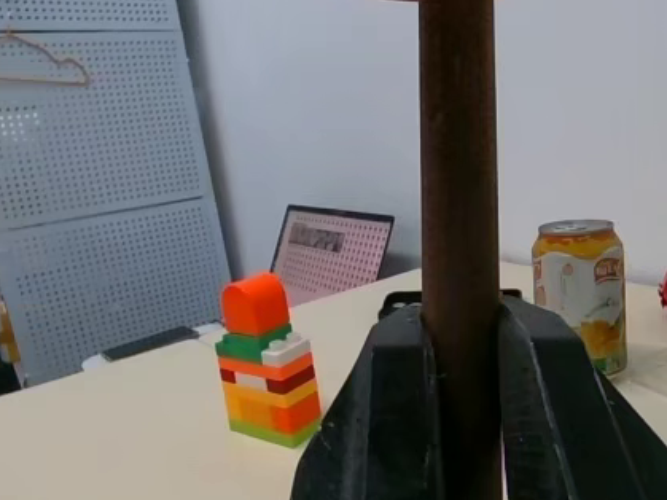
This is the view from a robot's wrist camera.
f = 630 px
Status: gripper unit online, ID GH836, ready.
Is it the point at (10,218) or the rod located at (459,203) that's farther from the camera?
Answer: The point at (10,218), it's more distant.
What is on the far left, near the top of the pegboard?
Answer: a clothes hanger
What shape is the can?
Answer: The can is a cylinder.
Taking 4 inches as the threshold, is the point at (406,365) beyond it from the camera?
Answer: No
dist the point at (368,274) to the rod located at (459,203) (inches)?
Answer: 33.5 inches
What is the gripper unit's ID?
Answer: GH836
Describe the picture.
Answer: A gripper holds a dark brown rod upright over a pale table with a stack of colorful toy bricks, a drink can and other items, with a pegboard and white wall behind.
